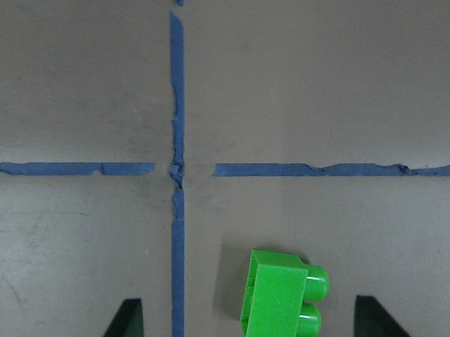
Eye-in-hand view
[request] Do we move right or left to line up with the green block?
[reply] right
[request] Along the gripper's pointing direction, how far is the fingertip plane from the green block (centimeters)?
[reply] 8.9
